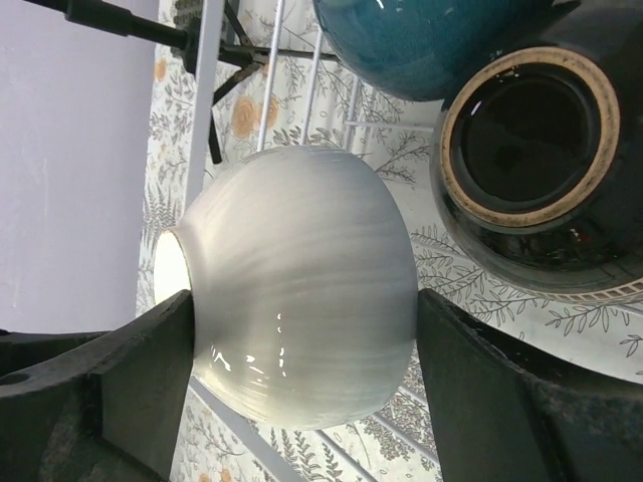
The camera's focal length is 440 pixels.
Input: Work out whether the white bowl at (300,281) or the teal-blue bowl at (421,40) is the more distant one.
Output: the teal-blue bowl
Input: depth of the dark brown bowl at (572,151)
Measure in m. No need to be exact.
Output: ~0.12 metres
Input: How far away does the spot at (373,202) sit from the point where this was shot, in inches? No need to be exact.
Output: ~6 inches
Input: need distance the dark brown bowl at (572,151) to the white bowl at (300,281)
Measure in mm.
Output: ~86 millimetres
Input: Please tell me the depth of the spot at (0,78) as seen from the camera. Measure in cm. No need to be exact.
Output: ~51 centimetres
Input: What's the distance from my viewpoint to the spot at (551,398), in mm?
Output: ~65 millimetres
